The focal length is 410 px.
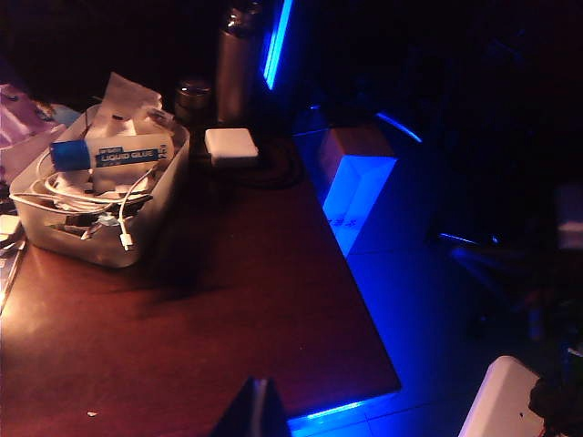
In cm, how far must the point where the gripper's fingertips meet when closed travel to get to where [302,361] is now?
43.9

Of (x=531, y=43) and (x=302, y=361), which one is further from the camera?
(x=531, y=43)

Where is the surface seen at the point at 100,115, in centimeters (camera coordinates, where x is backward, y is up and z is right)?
(-60.0, 15.1, -28.7)

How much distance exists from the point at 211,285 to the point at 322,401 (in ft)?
0.664

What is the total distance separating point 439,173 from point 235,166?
1755 millimetres

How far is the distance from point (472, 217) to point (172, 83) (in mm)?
1659

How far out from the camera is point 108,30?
88.9cm

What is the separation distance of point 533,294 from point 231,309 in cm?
34.7

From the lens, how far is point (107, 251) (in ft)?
1.689

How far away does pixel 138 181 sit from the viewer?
1.792 feet

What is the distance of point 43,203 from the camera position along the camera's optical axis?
0.488 m

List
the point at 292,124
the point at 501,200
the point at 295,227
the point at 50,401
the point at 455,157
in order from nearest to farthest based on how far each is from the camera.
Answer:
the point at 50,401
the point at 295,227
the point at 292,124
the point at 501,200
the point at 455,157

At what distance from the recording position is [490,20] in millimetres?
1934

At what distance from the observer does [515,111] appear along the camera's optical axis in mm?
1958

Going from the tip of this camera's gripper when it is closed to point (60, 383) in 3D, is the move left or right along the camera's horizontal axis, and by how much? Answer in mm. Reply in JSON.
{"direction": "left", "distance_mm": 240}

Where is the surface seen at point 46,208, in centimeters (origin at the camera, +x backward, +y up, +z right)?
(-46.6, 1.2, -28.3)

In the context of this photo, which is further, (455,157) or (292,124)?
(455,157)

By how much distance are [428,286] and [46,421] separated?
148.9cm

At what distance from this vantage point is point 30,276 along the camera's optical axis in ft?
1.649

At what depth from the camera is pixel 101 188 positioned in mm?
552

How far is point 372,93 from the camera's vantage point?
7.135ft

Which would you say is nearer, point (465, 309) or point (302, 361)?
point (302, 361)

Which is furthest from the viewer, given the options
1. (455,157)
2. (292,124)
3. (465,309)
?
(455,157)

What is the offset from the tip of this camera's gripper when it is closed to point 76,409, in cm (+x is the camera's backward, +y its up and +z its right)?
(-32.7, -15.5, -21.6)

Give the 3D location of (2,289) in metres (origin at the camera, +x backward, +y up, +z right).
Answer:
(-0.481, -0.081, -0.345)

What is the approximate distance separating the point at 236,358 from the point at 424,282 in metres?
1.328

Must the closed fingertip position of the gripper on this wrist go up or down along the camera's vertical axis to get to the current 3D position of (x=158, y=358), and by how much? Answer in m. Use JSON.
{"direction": "down", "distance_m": 0.121}
